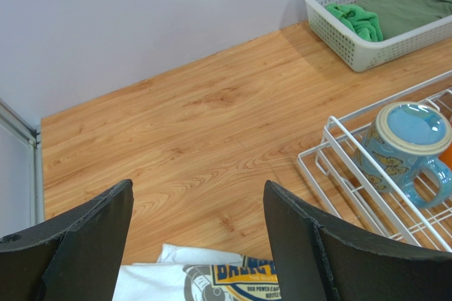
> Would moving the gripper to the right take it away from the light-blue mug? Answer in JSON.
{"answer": false}
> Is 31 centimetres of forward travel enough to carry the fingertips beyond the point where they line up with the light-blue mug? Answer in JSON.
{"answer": true}
